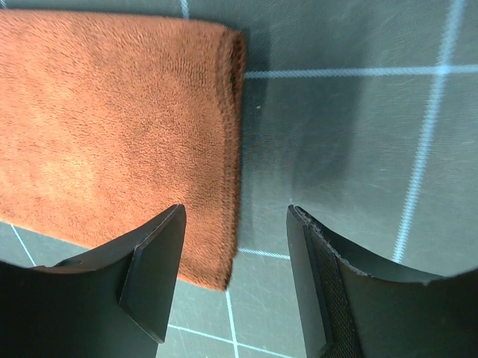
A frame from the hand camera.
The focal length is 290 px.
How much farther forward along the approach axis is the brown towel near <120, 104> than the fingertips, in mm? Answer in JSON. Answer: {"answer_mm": 46}
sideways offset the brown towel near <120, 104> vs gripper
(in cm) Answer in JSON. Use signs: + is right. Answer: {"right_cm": -6.0}
